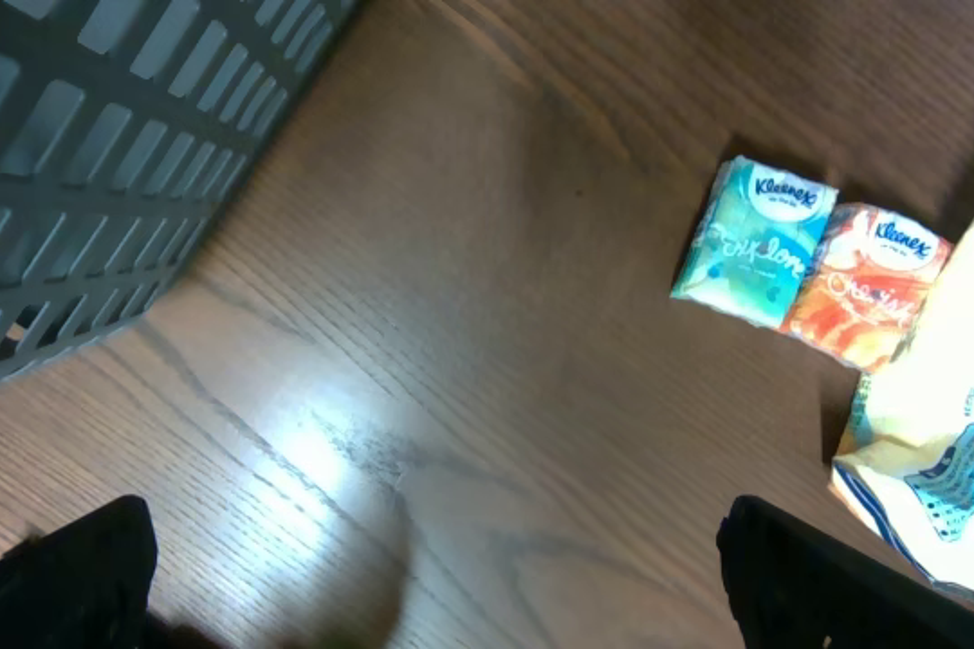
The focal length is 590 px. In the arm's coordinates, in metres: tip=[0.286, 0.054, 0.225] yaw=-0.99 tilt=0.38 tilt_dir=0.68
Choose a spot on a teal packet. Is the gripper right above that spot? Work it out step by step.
Teal packet: pixel (771, 208)
Spot straight below the gripper: (446, 353)
Offset right in the picture ~ 0.156 m
Offset up in the picture ~ 0.078 m
Picture right, in the arm's axes = (cos(yaw), sin(yaw)) = (cos(-0.99), sin(-0.99)) = (0.549, -0.836)
Picture up, in the arm's axes = (-sin(yaw), cos(yaw)) = (0.836, 0.549)
Move = offset right * picture right + offset up * picture up = 0.156 * (0.549, -0.836) + 0.078 * (0.836, 0.549) = (0.151, -0.088) m
Target = tip + move = (0.286, 0.054) + (0.151, -0.088) = (0.437, -0.034) m
Distance to move = sqrt(0.151**2 + (-0.088)**2) = 0.175 m
Lined up (within 0.02 m)? 0.175 >= 0.02, so no
